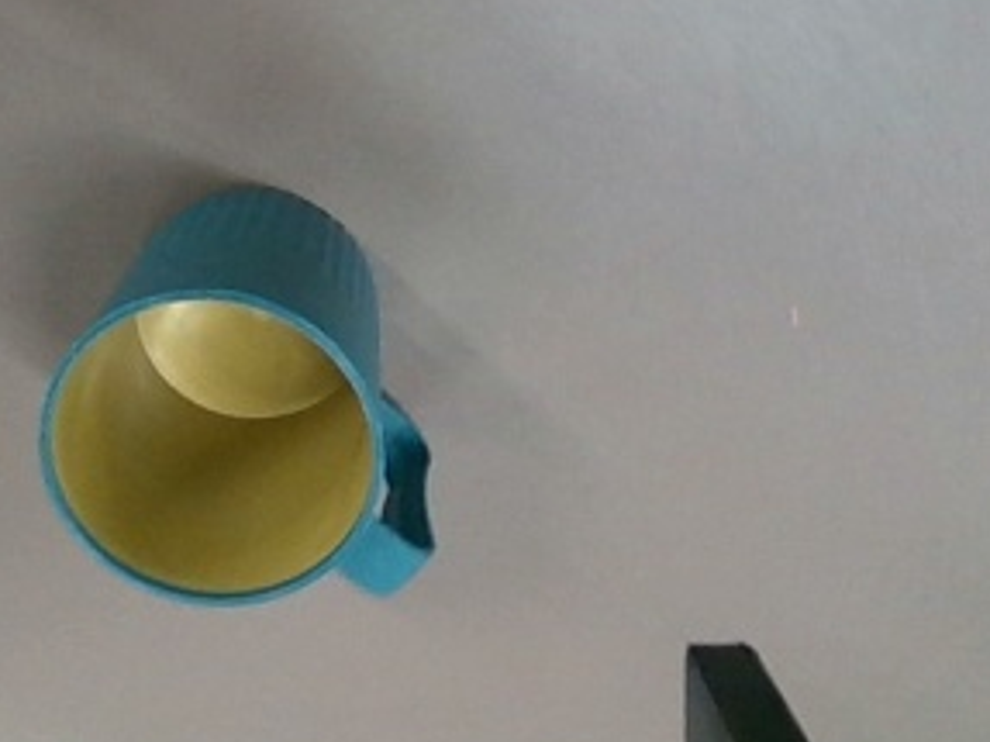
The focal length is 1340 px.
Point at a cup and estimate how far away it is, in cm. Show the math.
Pixel: (229, 457)
Opposite edges: (222, 192), (243, 602)
Size in the image = sqrt((243 - 222)**2 + (602 - 192)**2) = 411 px
Physical size ~ 11.3 cm
Depth = focal length * physical size / size in the image = 1340 * 11.3 / 411 = 36.8 cm
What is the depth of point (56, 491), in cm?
32.0
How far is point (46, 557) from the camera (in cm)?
42.8
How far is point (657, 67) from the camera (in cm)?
37.7
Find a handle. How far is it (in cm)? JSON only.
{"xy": [391, 550], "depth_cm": 33.4}
